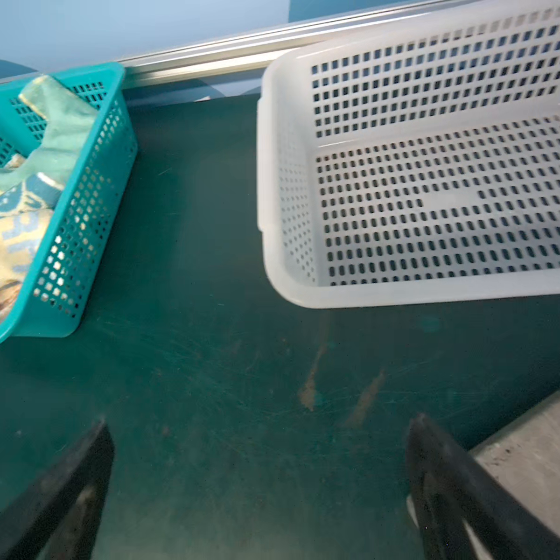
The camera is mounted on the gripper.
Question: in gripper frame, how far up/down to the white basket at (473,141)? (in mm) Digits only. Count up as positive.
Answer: 41

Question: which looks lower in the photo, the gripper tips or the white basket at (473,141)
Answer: the gripper tips

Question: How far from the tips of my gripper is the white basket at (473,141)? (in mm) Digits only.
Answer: 381

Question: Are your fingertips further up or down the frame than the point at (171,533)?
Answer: up

